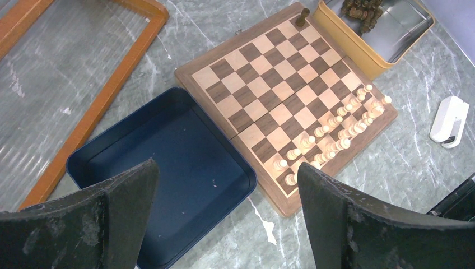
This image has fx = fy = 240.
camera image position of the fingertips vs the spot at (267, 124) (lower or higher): lower
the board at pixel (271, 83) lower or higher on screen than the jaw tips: higher
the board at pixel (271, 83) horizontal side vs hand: right
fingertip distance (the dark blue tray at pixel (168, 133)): 10 in
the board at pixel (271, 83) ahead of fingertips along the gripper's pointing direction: 10 in
